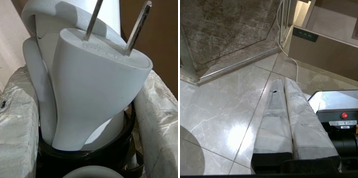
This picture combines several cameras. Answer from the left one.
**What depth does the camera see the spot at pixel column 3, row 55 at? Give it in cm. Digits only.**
75.4

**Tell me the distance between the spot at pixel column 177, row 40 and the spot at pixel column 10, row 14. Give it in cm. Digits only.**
44.9

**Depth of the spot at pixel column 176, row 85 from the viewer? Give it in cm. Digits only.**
67.2

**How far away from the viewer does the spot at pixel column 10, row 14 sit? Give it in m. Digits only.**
0.739

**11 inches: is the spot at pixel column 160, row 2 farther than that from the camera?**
yes

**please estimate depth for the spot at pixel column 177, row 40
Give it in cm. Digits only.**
57.9

